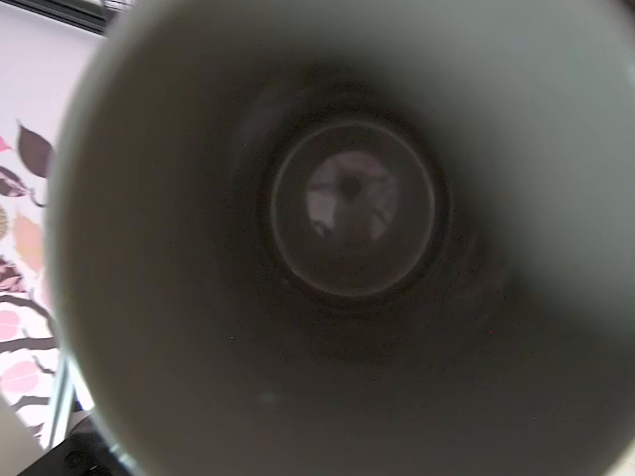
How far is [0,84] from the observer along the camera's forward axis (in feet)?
2.103

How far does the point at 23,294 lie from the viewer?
0.630m

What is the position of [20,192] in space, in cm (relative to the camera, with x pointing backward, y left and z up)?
(-64.0, 47.8, 6.8)

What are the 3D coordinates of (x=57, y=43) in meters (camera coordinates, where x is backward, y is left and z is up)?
(-0.670, 0.438, 0.308)

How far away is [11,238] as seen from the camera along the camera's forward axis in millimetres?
631

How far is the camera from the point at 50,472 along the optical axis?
20.2cm

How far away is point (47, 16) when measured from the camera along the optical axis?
2.175ft

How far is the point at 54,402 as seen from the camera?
0.622 metres

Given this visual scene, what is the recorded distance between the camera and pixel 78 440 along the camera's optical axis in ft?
0.689

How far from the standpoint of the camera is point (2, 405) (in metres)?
0.213

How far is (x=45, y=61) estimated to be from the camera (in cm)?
66.3

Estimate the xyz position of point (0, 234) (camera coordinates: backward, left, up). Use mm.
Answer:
(-627, 500, 4)
